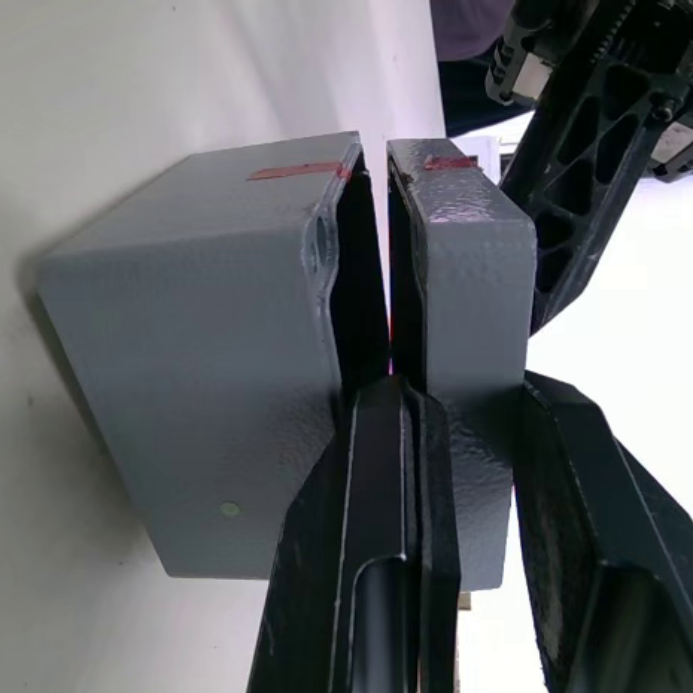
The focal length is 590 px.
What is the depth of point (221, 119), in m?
0.147
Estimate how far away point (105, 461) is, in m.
0.095
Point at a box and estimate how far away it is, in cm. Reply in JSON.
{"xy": [206, 359], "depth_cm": 8.7}
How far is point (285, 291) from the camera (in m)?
0.080
